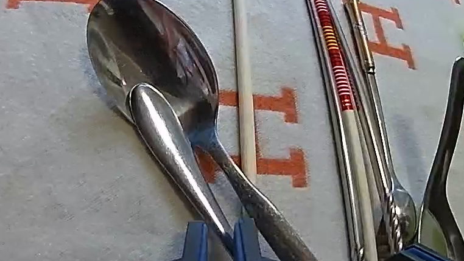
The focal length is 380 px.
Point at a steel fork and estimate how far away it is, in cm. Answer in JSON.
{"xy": [166, 140], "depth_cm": 13.3}
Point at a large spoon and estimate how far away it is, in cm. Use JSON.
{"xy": [154, 49], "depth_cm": 13.3}
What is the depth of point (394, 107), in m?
0.18
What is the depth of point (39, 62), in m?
0.14
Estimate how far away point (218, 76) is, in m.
0.16
